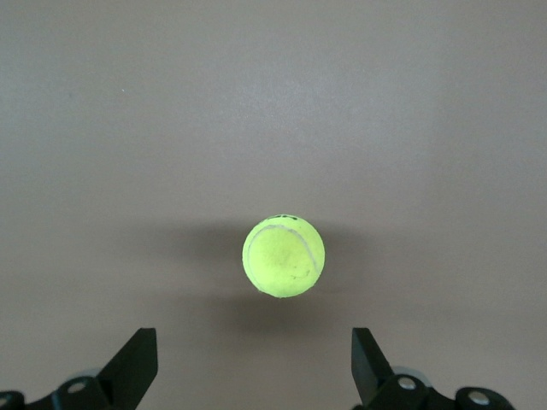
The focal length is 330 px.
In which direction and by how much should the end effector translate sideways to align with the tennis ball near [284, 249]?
0.016 metres right

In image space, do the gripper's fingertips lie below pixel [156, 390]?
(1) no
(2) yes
(1)

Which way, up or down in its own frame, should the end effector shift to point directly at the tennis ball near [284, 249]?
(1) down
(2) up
(2)

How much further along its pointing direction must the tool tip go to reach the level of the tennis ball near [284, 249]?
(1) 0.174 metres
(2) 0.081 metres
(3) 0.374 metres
(2)

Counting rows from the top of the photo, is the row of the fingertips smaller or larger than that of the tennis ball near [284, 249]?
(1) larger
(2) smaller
(1)

